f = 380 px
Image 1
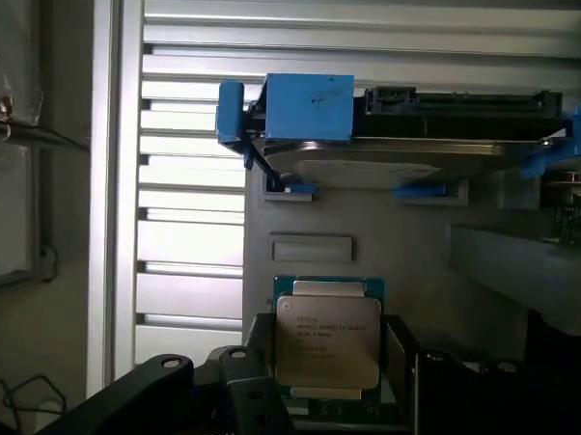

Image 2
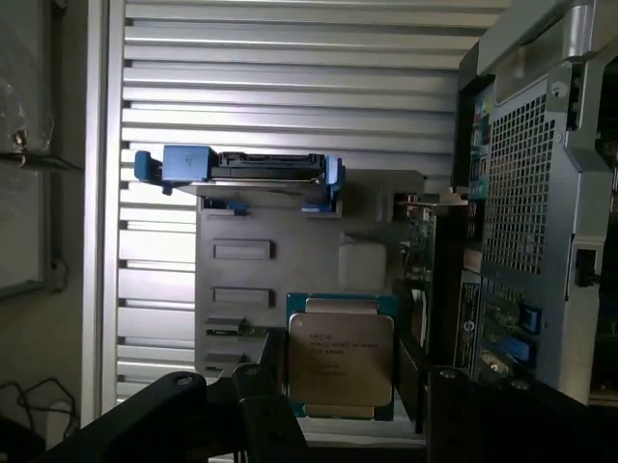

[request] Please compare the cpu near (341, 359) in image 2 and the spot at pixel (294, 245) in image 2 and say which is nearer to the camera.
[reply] cpu near (341, 359) in image 2
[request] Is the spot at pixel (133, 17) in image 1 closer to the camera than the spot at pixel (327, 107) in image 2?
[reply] Yes.
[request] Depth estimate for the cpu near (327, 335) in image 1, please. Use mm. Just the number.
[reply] 139
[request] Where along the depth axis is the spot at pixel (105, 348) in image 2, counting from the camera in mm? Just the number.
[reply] 386
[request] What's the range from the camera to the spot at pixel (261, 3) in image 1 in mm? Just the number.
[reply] 270
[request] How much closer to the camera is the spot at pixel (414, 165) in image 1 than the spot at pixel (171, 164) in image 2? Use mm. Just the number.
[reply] 61
